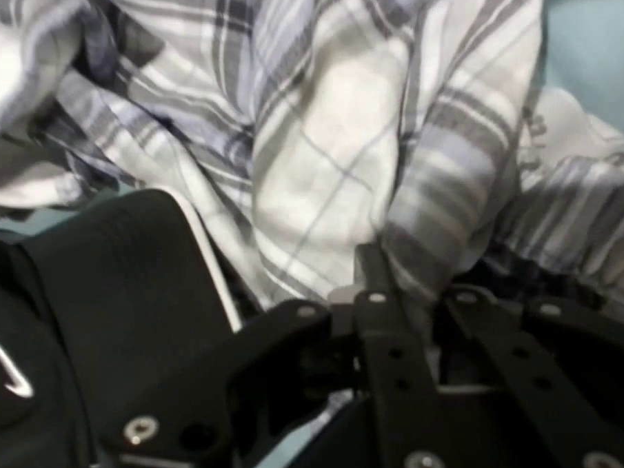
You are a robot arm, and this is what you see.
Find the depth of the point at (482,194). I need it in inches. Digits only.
6.0

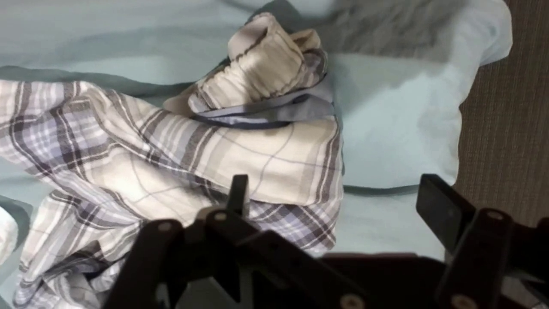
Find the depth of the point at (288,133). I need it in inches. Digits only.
9.3

